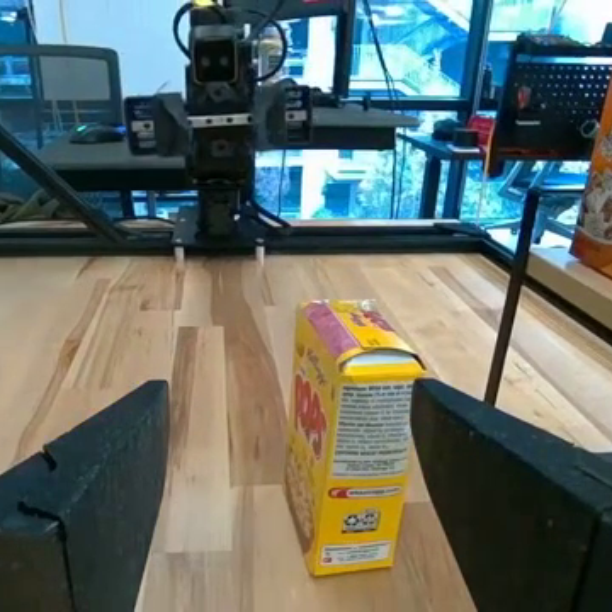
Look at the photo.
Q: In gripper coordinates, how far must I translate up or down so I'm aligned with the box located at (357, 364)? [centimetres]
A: 4.8cm down
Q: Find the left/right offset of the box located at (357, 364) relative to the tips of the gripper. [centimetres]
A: 3.6cm to the right
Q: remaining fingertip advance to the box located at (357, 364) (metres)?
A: ~0.113m
